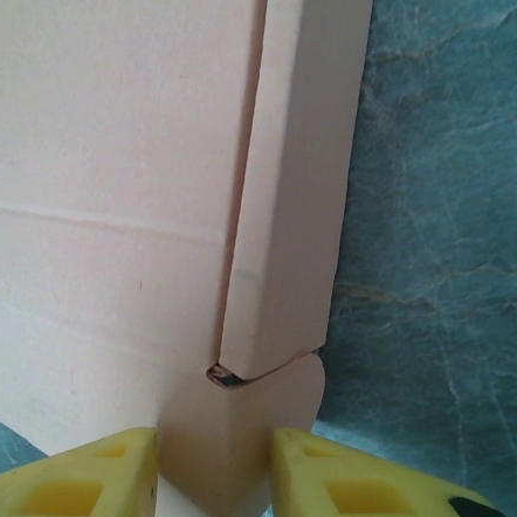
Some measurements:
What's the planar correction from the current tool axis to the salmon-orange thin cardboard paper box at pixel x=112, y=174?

left 2.2 centimeters; up 4.9 centimeters

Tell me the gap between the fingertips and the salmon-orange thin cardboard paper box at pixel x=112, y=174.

6.1 centimeters

